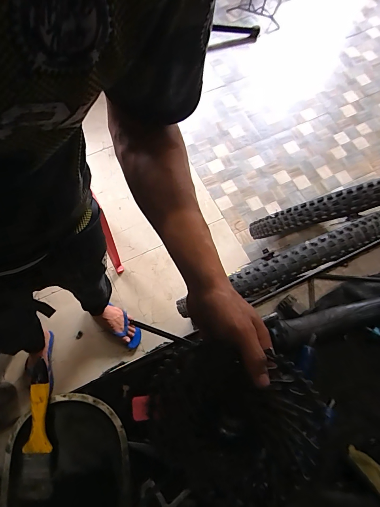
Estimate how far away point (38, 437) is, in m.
0.38
